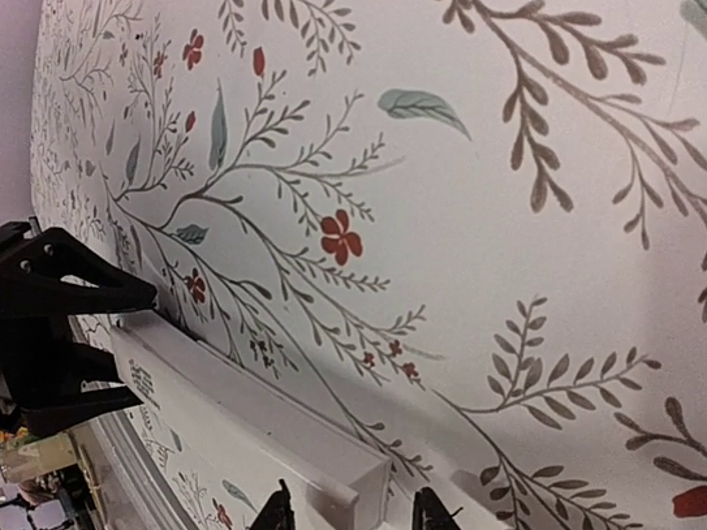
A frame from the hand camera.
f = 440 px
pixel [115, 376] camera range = 21 cm
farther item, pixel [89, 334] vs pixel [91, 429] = Pixel [91, 429]
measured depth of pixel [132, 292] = 18 cm
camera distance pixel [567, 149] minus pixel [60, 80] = -27 cm
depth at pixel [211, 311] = 17 cm
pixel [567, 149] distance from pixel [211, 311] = 14 cm
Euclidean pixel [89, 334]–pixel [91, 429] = 18 cm
